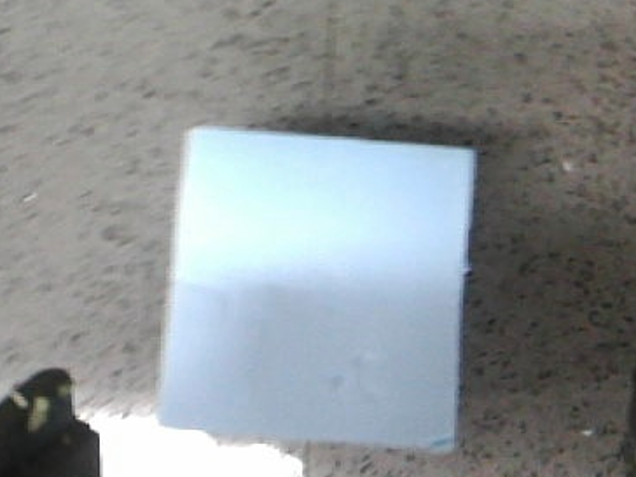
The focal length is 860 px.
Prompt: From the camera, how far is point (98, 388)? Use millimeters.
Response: Its depth is about 232 millimeters.

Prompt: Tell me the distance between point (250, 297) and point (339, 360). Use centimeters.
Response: 2.2 centimeters or so.

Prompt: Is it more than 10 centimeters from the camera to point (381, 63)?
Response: Yep

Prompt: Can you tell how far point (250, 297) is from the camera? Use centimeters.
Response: That's 17.5 centimeters.

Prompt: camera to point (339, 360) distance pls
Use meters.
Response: 0.173 meters or so.

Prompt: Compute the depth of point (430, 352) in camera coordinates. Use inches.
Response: 6.8 inches from the camera.

